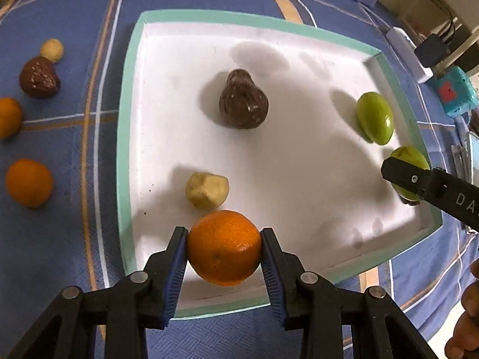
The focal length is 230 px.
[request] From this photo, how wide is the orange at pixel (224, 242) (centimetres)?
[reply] 3.6 centimetres
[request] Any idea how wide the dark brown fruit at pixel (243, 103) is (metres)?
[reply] 0.034 metres
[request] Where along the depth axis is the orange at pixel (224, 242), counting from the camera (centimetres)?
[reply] 10.0 centimetres
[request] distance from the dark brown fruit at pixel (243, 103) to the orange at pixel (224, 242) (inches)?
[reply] 3.5 inches
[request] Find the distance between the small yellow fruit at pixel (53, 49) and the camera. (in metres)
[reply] 0.150 metres
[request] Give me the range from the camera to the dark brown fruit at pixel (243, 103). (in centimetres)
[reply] 14.7 centimetres
